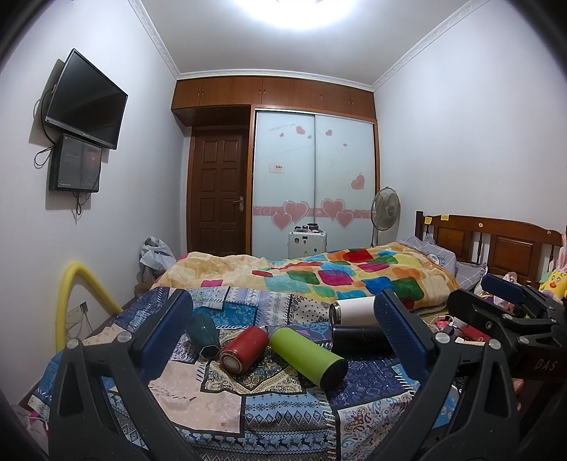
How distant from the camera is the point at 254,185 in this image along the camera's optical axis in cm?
236.0

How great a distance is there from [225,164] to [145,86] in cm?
161.6

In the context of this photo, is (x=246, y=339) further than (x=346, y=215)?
No

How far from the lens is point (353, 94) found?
7.609 ft

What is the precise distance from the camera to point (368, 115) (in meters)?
2.371

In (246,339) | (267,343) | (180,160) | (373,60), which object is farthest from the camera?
(180,160)

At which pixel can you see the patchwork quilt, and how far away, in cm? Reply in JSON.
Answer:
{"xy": [226, 396], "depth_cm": 26.1}

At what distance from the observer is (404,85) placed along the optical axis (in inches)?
64.90

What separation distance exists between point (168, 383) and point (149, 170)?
2.113 meters

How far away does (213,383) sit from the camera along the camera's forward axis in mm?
295

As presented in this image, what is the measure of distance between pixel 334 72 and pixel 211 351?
9.412ft

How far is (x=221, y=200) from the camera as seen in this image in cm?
291.9

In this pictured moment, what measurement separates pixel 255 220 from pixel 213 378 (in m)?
2.122

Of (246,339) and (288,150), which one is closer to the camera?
(246,339)

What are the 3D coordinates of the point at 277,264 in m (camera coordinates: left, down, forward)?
(0.040, 0.225, 1.351)

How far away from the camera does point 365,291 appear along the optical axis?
89.7 cm

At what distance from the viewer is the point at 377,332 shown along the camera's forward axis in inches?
15.14

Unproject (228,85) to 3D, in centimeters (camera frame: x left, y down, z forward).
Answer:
(66.9, -171.9, 215.1)
